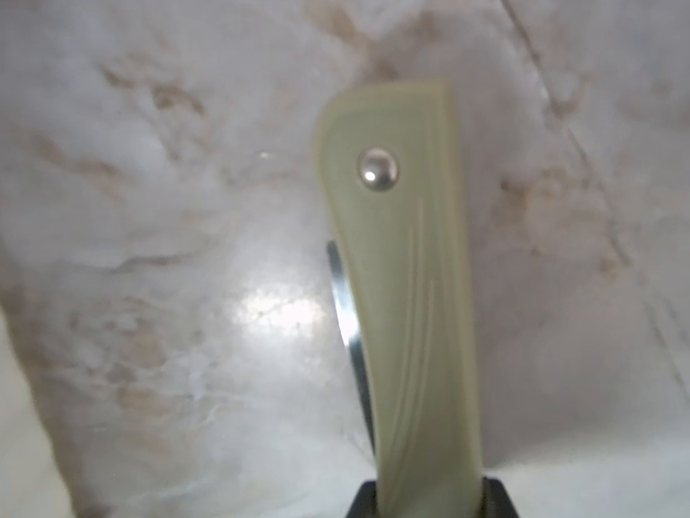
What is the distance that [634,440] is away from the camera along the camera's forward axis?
87mm

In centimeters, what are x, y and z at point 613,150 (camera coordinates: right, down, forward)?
(4.6, -1.8, 6.5)

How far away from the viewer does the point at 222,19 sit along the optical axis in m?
0.071

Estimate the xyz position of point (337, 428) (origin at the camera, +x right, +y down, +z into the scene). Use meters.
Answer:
(-0.001, 0.037, 0.101)

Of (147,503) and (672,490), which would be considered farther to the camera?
(147,503)

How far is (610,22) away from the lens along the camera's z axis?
0.058 m

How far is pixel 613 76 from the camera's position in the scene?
0.200 ft

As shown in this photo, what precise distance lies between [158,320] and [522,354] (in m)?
0.076

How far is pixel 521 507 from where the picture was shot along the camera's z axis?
101 mm

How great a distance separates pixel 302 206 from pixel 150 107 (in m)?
0.028

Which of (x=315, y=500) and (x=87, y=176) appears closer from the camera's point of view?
(x=87, y=176)

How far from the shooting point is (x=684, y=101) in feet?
0.196

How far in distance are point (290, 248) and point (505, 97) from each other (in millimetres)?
47

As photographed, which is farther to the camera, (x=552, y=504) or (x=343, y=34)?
(x=552, y=504)

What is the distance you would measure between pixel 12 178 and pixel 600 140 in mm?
105

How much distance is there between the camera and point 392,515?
8.1 centimetres

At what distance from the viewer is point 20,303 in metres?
0.101
